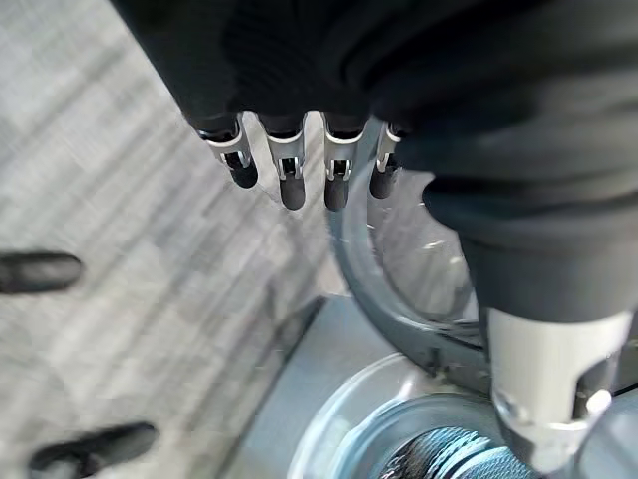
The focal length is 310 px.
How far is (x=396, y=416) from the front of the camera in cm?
45.4

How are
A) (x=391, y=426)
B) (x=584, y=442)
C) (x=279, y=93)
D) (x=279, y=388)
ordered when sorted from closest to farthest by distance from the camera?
(x=279, y=93)
(x=584, y=442)
(x=391, y=426)
(x=279, y=388)

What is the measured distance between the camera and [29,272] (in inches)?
17.37

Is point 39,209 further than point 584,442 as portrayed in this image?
Yes

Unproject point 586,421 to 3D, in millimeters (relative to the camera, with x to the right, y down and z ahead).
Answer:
(69, 43, 82)

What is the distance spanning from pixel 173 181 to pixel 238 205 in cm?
12.2

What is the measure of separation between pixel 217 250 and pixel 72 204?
0.230 m

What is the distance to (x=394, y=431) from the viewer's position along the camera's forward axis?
44.7cm

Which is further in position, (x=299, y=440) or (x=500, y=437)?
(x=299, y=440)

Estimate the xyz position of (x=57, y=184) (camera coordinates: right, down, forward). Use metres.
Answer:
(-0.401, -0.111, 0.467)

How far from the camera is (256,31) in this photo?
65 millimetres

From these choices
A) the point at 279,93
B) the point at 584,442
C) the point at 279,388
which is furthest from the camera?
the point at 279,388

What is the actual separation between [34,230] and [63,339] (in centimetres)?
17.1

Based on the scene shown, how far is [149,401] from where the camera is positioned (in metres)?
0.559

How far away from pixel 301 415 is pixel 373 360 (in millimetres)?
154

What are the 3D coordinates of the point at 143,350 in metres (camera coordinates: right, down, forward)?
(-0.318, 0.161, 0.546)

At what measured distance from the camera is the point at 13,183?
17.29 inches

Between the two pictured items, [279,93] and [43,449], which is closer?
[279,93]

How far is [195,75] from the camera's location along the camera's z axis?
8.0 cm

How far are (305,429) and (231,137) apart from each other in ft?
1.632

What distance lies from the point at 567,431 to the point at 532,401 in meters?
0.016

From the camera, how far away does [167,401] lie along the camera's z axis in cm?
57.8

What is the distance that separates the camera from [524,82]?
0.138ft
